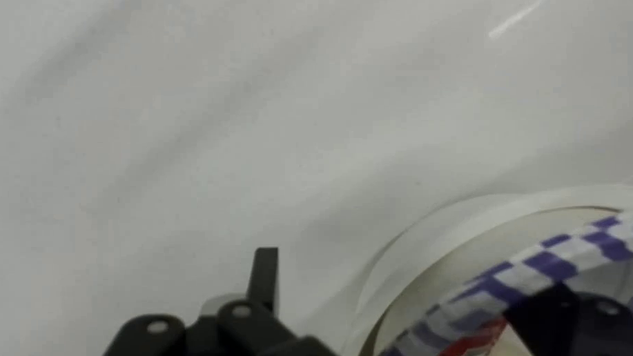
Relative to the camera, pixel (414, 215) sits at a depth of 212 mm.
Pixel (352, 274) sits 217 mm from the camera.
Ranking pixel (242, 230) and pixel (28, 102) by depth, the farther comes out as pixel (242, 230).
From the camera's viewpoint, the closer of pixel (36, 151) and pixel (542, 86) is pixel (36, 151).
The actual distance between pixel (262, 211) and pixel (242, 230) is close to 11 mm.
